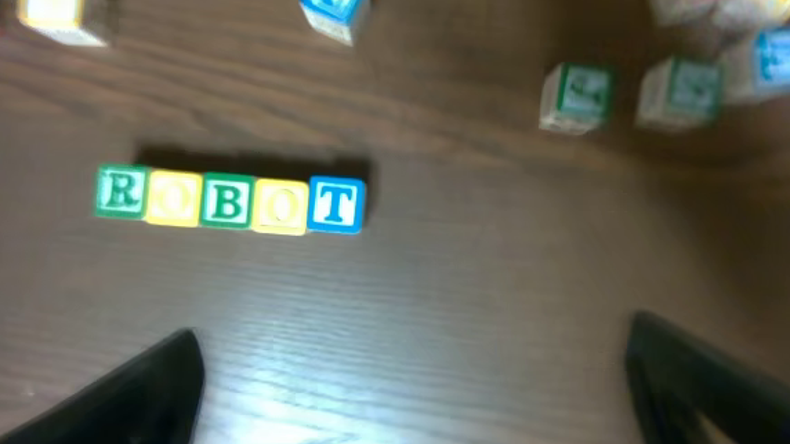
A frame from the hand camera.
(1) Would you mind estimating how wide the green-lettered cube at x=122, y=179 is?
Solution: In reality, the green-lettered cube at x=122, y=179 is 2.9 cm wide.
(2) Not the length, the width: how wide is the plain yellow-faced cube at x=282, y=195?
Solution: The width across the plain yellow-faced cube at x=282, y=195 works out to 2.9 cm.
